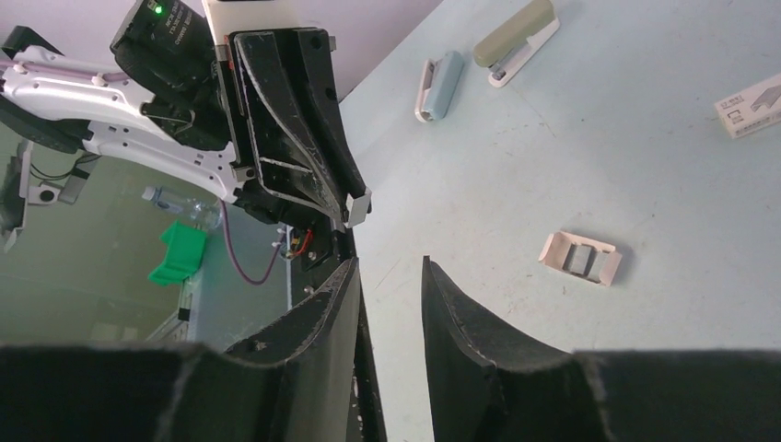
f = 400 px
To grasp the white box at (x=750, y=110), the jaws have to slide right.
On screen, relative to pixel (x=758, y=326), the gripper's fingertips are higher.
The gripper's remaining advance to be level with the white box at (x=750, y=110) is 0.171 metres.
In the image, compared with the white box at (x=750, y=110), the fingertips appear lower.
